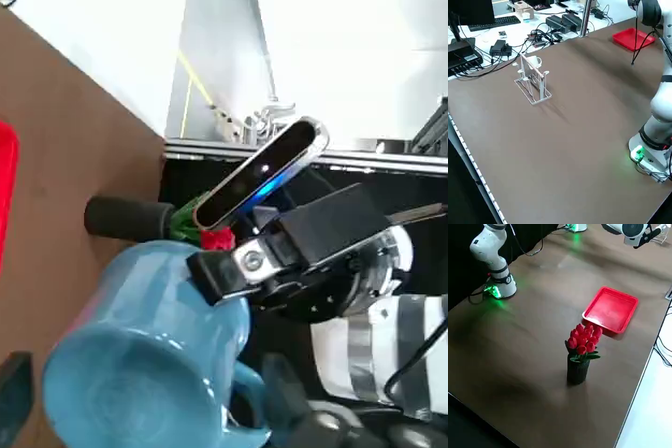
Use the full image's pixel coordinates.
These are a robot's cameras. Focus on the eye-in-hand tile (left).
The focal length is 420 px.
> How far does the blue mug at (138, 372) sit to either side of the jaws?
0.006m left
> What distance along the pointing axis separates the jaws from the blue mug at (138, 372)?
0.015m
